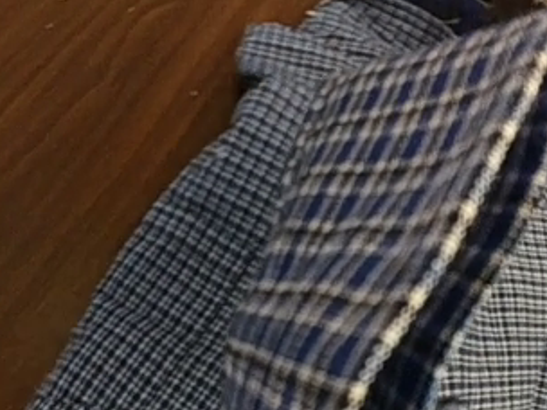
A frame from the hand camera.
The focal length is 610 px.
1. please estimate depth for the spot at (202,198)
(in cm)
32.1 cm
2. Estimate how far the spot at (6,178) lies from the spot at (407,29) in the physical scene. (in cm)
28.6 cm
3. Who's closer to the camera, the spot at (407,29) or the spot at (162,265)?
The spot at (162,265)
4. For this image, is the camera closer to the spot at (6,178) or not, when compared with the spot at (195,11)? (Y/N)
Y
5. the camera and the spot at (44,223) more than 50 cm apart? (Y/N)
N
